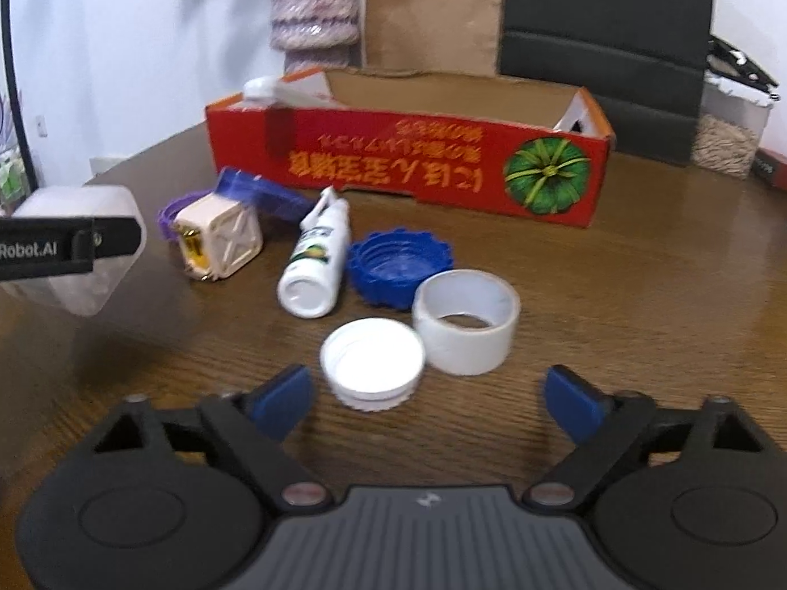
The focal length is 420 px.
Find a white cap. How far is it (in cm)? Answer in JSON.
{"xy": [373, 361], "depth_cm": 16.1}
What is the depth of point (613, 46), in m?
0.404
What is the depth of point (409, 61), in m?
0.525
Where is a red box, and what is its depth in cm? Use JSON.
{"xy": [440, 138], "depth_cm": 27.5}
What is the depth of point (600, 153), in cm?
25.3
